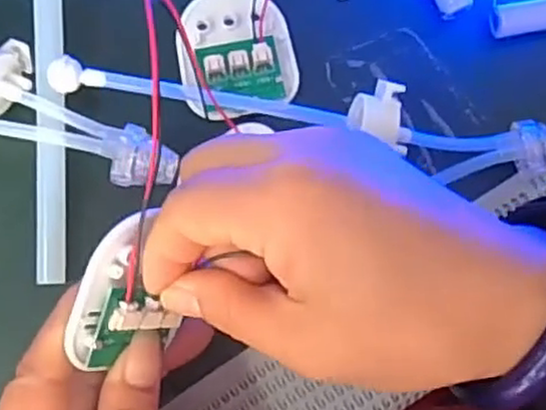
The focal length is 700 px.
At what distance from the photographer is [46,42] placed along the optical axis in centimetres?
29.1

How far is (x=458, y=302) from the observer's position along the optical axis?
0.188m

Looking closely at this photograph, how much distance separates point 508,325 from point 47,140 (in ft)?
0.636

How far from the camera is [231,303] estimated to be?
0.719 feet

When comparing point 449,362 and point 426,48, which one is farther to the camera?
point 426,48

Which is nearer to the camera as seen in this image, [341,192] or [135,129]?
[341,192]

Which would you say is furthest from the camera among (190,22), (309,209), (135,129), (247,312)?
(190,22)

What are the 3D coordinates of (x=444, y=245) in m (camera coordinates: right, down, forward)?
(0.045, 0.011, 0.185)

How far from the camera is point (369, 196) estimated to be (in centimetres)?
18.3

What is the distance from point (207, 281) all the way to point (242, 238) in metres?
0.039

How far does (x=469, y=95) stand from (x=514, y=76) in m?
0.023

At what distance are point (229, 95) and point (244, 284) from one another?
4.18 inches

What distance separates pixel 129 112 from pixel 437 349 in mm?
173

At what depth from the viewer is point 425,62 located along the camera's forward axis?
314mm

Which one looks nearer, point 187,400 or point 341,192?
point 341,192

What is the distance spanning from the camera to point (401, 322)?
0.616 ft

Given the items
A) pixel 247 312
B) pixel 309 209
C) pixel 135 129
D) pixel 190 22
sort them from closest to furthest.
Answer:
pixel 309 209 < pixel 247 312 < pixel 135 129 < pixel 190 22

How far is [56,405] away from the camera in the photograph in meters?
0.226

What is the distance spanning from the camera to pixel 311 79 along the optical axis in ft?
1.014

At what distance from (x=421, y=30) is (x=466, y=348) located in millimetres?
171

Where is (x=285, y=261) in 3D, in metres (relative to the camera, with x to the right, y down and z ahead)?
(0.003, 0.015, 0.186)

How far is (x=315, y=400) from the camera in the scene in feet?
0.941

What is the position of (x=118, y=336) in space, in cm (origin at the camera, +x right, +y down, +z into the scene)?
(-5.2, 4.4, 23.7)
